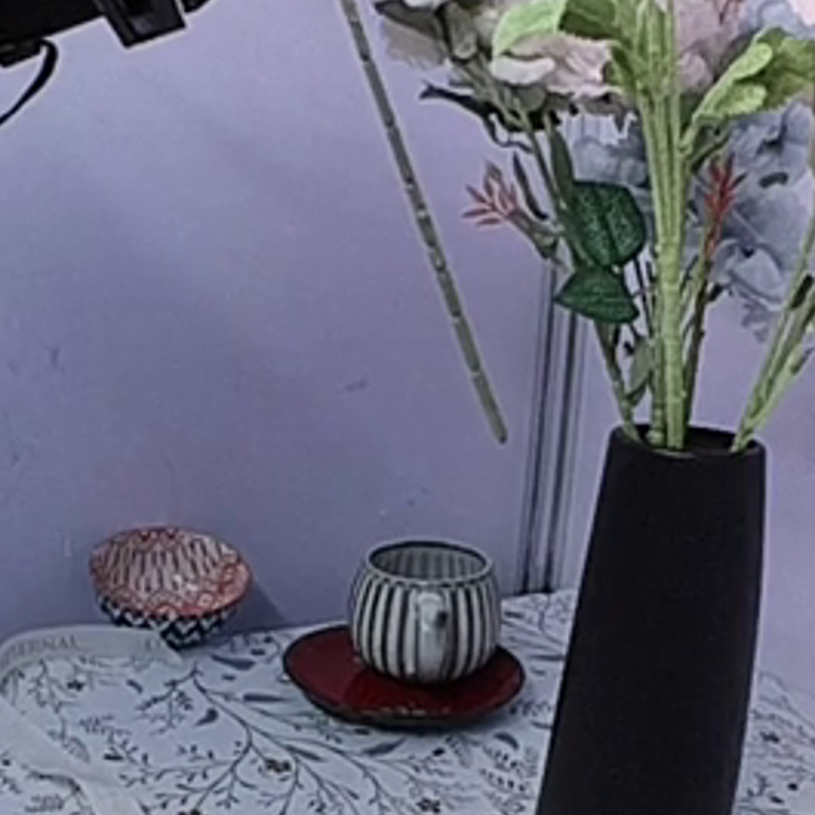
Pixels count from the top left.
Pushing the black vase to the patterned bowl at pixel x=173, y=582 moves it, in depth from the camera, farther
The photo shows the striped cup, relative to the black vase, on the left.
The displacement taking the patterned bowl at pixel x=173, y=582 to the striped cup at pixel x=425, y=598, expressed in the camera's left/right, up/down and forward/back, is 167 mm to the right, 1 mm down and 112 mm back.
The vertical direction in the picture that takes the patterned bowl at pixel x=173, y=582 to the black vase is down.
